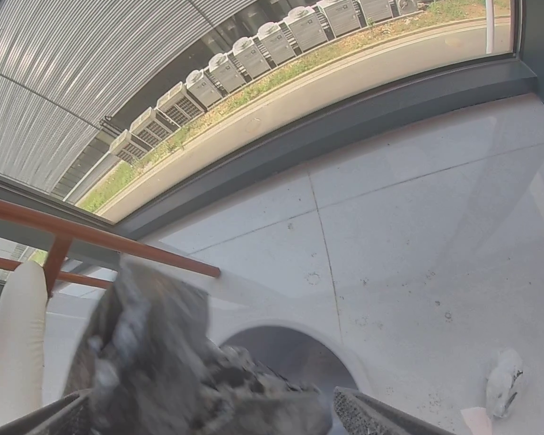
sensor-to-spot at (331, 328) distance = 44.3 cm.
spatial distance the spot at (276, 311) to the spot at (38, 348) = 43.9 cm.
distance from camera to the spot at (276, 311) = 50.2 cm.
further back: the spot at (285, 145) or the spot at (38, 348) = The spot at (285, 145).
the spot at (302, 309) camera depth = 48.2 cm.
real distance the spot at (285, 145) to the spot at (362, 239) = 29.0 cm.
